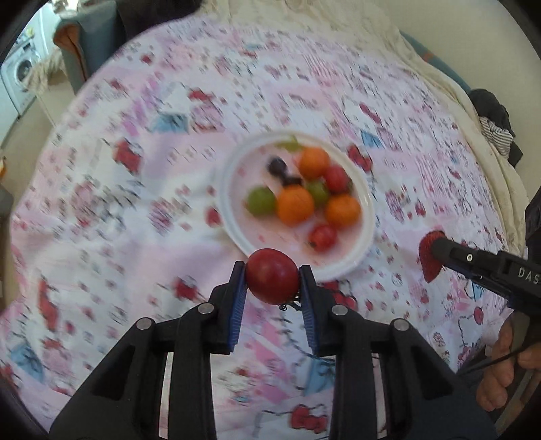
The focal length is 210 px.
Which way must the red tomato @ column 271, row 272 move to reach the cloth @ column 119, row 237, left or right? left
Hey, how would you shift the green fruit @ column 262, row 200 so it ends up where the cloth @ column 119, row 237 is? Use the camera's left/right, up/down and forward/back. left 14.4 cm / down 3.8 cm / back 5.2 cm
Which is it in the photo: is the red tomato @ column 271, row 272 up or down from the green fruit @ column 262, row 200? down
